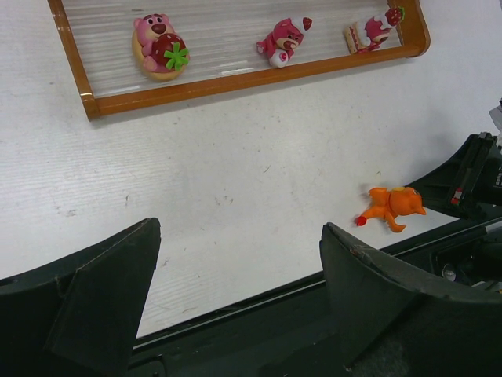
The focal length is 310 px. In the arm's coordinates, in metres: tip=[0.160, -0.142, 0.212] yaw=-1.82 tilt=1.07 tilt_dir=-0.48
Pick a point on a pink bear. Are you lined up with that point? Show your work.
Pink bear: at (155, 25)
Spot straight below the gripper: (174, 231)
Error right in the image ≈ -0.035 m
Error up in the image ≈ 0.192 m
Image right, in the arm's axes = (cos(yaw), sin(yaw)) = (cos(-1.82), sin(-1.82)) = (-0.247, -0.969)
Image up, in the arm's axes = (-sin(yaw), cos(yaw)) = (0.969, -0.247)
Move = error right · image right + error up · image up = -0.035 · (-0.247, -0.969) + 0.192 · (0.969, -0.247) = (0.195, -0.014) m
Goal = tip + move = (0.160, -0.142) + (0.195, -0.014) = (0.355, -0.156) m
Distance to move = √(0.195² + (-0.014)²) = 0.196 m
Lined up (within 0.02 m)? 0.196 ≥ 0.02, so no
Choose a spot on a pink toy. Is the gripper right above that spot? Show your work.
Pink toy: at (279, 45)
Spot straight below the gripper: (174, 231)
Error right in the image ≈ 0.104 m
Error up in the image ≈ 0.216 m
Image right, in the arm's axes = (cos(yaw), sin(yaw)) = (cos(-1.82), sin(-1.82)) = (-0.247, -0.969)
Image up, in the arm's axes = (-sin(yaw), cos(yaw)) = (0.969, -0.247)
Move = error right · image right + error up · image up = 0.104 · (-0.247, -0.969) + 0.216 · (0.969, -0.247) = (0.184, -0.154) m
Goal = tip + move = (0.160, -0.142) + (0.184, -0.154) = (0.344, -0.296) m
Distance to move = √(0.184² + (-0.154)²) = 0.240 m
Lined up (within 0.02 m)? 0.240 ≥ 0.02, so no
